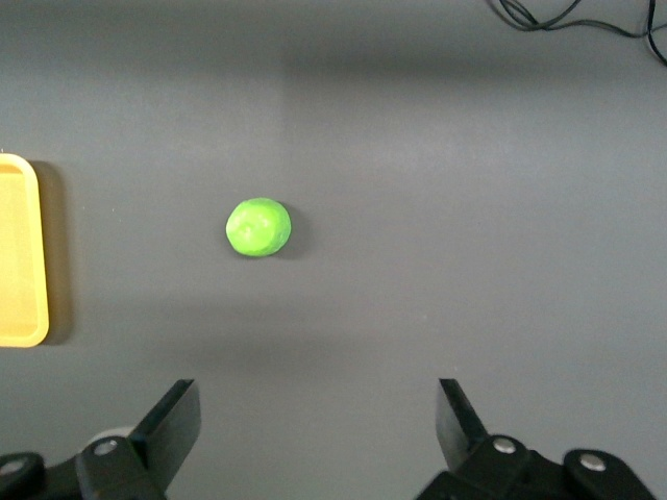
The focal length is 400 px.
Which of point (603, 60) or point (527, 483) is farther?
point (603, 60)

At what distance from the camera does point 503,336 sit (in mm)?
548

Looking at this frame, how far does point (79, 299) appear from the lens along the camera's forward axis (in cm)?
57.3

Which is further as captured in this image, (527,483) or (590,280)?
(590,280)

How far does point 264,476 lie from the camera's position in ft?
1.944

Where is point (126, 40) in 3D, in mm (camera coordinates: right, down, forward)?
(-276, -279, 526)

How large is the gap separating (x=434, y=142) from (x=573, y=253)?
0.777ft

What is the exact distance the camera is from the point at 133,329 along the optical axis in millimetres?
574

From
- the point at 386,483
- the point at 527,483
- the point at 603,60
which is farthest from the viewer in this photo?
the point at 386,483

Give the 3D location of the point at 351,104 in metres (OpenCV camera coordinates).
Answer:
(0.020, -0.190, 0.521)

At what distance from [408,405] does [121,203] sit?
0.489m

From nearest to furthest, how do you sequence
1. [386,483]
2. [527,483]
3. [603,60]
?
[527,483] → [603,60] → [386,483]

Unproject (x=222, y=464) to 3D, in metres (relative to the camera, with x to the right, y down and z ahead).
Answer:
(-0.169, 0.315, 0.594)

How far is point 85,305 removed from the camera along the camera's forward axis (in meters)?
0.574

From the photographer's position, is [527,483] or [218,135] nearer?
[527,483]

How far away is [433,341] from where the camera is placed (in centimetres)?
55.4

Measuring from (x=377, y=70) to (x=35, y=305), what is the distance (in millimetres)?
581

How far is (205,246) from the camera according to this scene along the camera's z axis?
55.4 centimetres

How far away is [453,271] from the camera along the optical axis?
1.775 feet

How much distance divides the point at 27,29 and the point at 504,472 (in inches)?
28.17

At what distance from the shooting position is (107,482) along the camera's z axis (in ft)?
0.303

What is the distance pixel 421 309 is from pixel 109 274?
1.440 ft

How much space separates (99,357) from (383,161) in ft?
1.614
